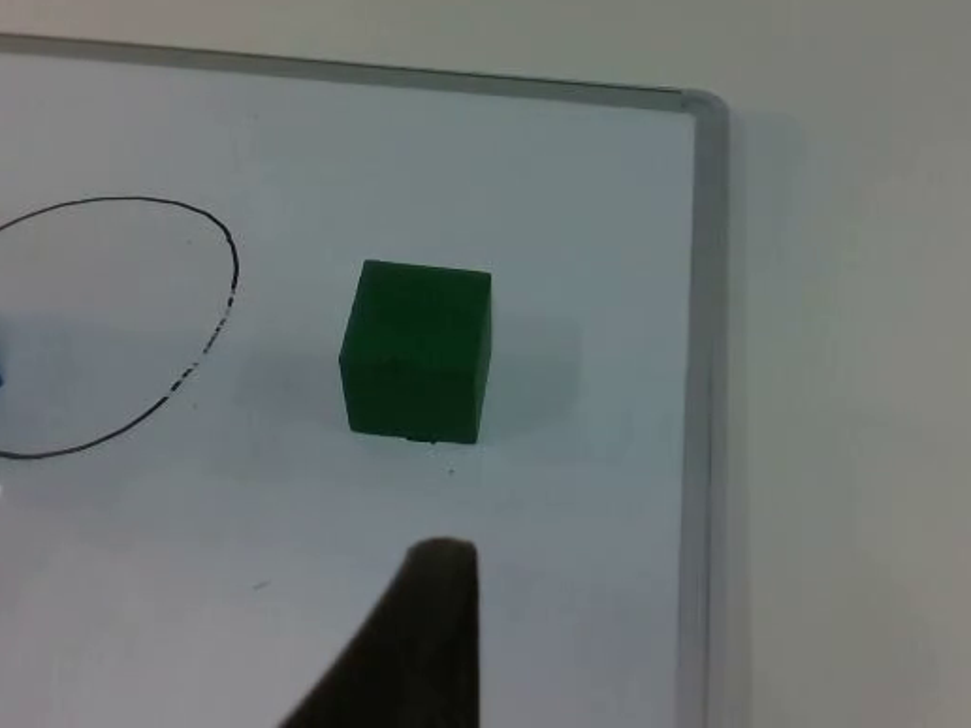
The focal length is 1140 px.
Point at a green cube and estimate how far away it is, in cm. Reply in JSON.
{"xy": [416, 352], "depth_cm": 41.1}
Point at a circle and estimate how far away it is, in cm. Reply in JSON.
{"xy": [89, 326], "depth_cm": 48.0}
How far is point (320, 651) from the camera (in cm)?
38.9
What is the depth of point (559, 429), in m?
0.448
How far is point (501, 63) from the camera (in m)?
0.605
